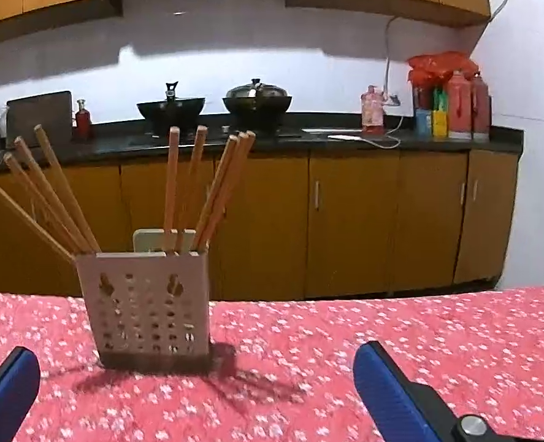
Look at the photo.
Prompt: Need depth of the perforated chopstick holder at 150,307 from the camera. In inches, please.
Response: 13.9

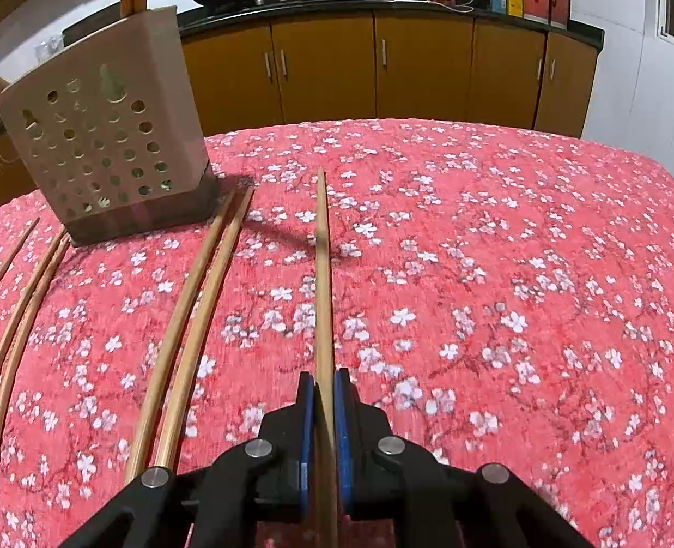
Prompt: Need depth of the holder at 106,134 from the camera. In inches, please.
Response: 6.1

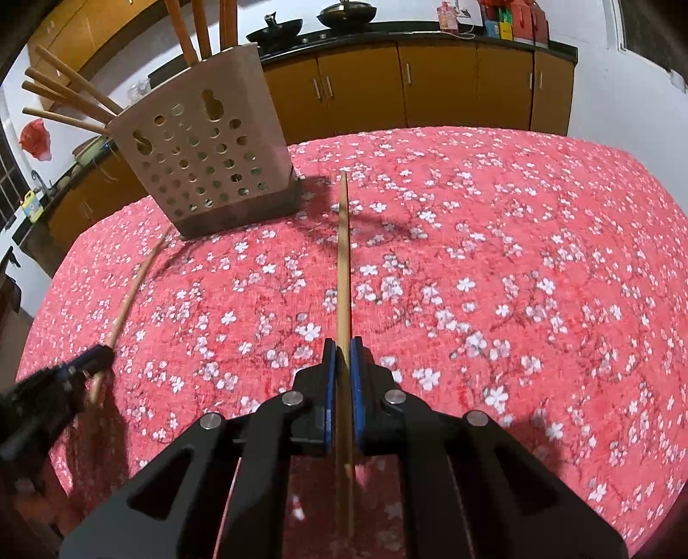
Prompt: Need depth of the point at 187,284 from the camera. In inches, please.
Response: 7.3

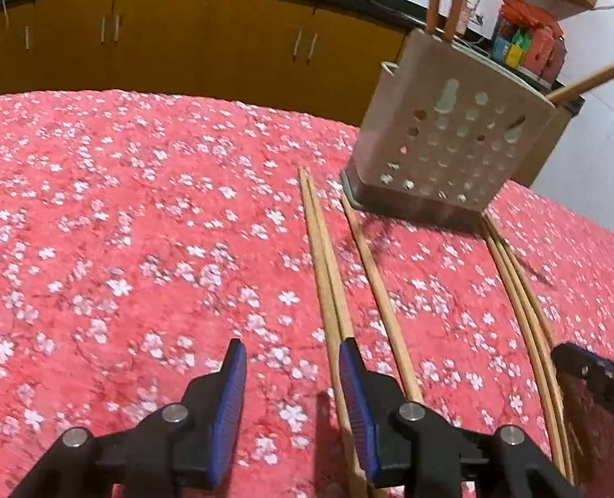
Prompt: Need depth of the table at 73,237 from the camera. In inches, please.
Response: 6.6

